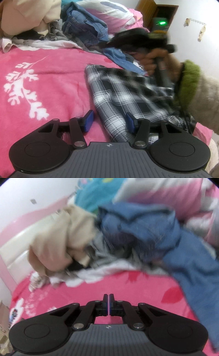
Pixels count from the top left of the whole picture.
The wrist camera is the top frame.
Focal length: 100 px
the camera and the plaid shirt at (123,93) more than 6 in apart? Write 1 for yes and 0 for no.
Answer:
1
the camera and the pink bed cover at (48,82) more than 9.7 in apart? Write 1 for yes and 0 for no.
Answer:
0
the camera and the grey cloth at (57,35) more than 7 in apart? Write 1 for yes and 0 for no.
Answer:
1
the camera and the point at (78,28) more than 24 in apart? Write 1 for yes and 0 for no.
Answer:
0
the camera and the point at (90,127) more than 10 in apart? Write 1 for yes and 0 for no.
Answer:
0
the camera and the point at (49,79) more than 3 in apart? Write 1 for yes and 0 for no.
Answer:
1
